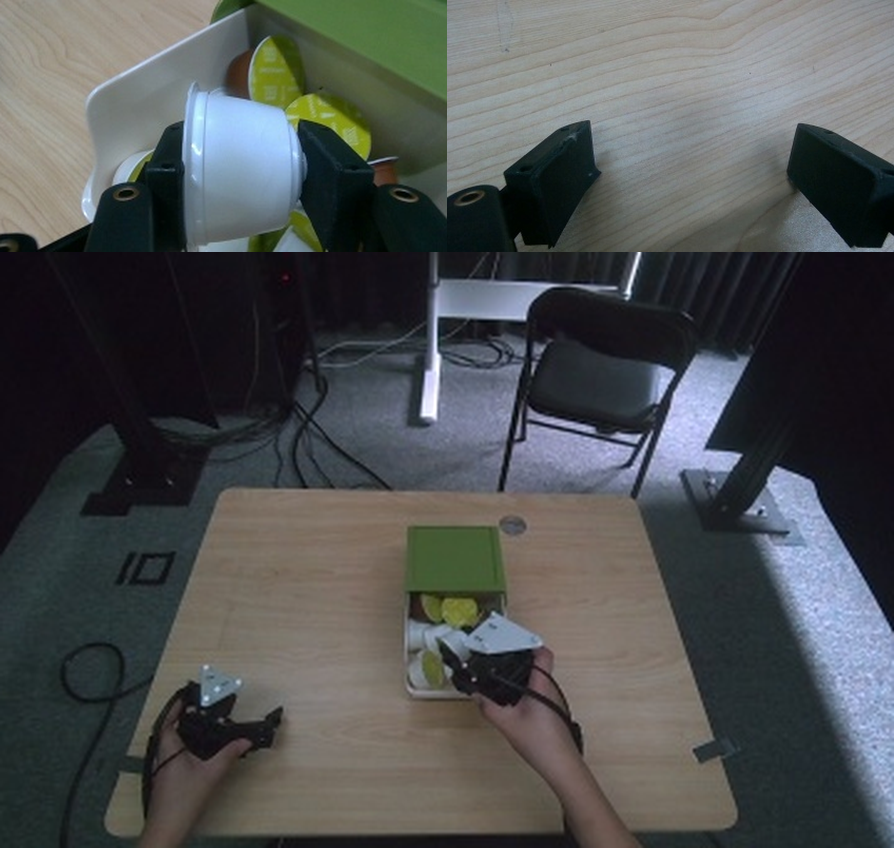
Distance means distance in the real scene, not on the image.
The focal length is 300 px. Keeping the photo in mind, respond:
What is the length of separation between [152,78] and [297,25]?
9.5cm

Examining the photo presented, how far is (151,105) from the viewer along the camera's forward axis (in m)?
0.154

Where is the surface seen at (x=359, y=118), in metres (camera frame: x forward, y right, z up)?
(0.183, 0.082, 0.004)

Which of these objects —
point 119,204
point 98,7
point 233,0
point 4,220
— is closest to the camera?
point 119,204

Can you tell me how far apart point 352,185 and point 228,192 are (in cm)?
3.1

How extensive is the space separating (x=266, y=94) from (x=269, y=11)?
5.0cm

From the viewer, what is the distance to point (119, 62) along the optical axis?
303mm

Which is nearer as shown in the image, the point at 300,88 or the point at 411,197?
the point at 411,197

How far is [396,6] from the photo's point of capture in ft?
0.618

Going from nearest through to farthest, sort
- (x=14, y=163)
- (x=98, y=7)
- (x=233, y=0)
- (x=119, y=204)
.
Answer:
(x=119, y=204), (x=233, y=0), (x=14, y=163), (x=98, y=7)

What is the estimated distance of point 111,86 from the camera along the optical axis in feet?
0.406

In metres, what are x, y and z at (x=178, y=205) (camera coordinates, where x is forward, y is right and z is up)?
(0.074, -0.011, -0.020)

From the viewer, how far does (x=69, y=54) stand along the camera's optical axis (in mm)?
299

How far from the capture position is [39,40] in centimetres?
30.6

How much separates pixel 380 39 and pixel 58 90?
0.831 feet

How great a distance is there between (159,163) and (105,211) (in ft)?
0.058

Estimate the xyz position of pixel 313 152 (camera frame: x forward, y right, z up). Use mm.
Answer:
(88, 26, -8)

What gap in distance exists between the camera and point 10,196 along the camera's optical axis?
0.197 metres

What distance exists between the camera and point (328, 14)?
0.541ft

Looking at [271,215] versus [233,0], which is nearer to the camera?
[271,215]

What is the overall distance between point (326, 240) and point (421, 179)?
4.80 inches

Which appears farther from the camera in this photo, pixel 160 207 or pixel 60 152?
pixel 60 152

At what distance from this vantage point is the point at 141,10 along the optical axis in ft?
1.225
